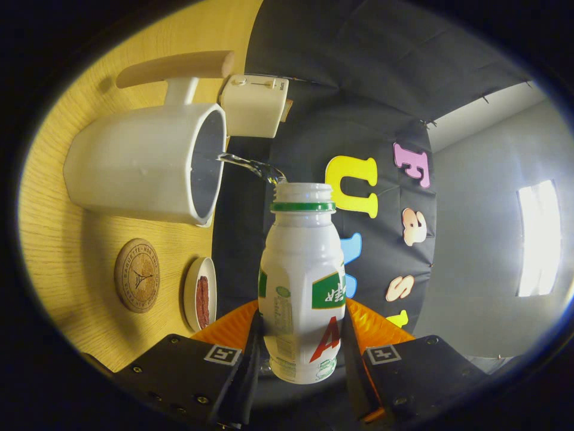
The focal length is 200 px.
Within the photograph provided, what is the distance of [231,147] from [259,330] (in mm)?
902

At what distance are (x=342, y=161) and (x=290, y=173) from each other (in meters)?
0.319

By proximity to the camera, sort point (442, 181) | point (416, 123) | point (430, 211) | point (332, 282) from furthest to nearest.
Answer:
point (442, 181), point (416, 123), point (430, 211), point (332, 282)

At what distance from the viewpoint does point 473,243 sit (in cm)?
159.5

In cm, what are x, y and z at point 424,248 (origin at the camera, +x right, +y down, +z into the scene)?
(91.6, 24.5, 106.8)

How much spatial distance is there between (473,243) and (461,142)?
1.910 metres

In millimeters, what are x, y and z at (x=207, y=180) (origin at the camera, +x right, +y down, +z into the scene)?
(-68, -34, 155)

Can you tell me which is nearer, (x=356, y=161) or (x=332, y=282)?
(x=332, y=282)

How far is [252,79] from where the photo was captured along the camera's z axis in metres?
0.413

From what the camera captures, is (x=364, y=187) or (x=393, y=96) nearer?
(x=364, y=187)

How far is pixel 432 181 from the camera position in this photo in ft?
3.987

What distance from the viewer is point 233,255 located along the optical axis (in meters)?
0.789

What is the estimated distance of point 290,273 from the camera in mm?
97

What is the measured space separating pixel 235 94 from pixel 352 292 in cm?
106.9

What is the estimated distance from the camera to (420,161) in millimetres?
1219

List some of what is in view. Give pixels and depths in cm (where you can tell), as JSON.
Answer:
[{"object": "round cork coaster", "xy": [137, 275]}, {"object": "cream toaster-like box", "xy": [253, 105], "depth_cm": 43.5}, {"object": "small white dish", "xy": [200, 294]}, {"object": "white cup", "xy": [143, 167], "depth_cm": 7.5}, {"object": "thin clear stream", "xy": [247, 164]}, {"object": "white bottle", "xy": [302, 281], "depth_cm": 9.5}]

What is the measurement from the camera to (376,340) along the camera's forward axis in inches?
2.91

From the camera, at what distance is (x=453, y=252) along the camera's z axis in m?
1.845
